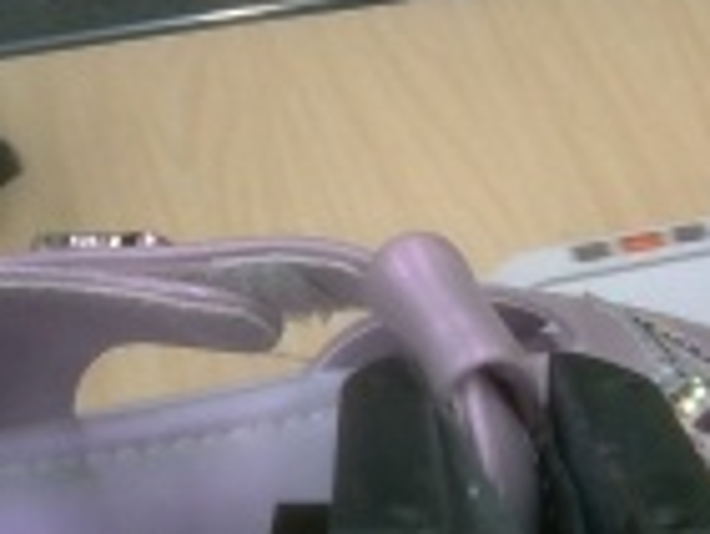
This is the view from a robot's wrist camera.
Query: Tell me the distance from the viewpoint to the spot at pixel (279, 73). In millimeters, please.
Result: Roughly 528 millimeters
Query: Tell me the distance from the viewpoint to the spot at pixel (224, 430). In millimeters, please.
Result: Roughly 164 millimeters
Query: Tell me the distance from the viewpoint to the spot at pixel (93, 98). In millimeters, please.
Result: Roughly 515 millimeters
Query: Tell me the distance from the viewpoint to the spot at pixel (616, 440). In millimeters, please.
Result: Roughly 87 millimeters
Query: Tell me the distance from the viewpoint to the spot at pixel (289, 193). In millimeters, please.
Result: Roughly 489 millimeters
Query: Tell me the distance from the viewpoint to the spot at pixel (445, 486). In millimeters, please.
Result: Roughly 85 millimeters
